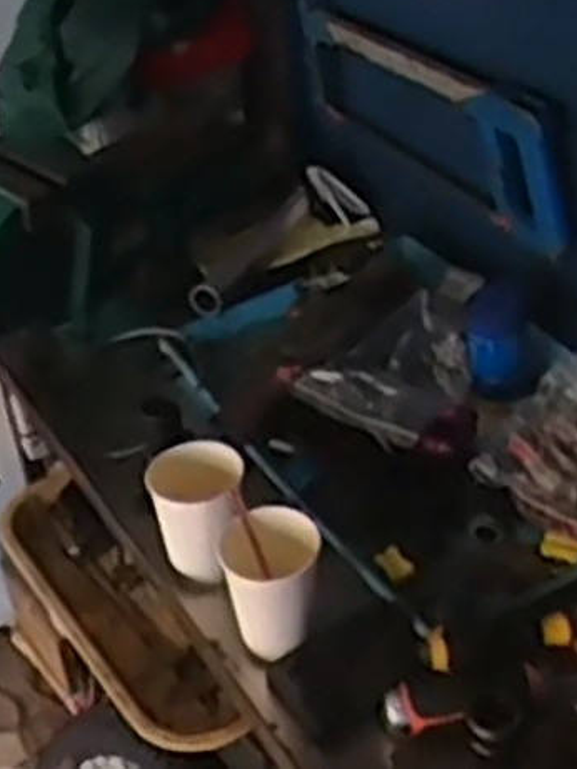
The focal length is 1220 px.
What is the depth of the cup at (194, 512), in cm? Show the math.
Opposite edges: (198, 439), (198, 583)
Real size ≈ 10.7 cm
Size in the image = 583 - 439 = 144 px
Depth = focal length * real size / size in the image = 1220 * 10.7 / 144 = 90.7 cm
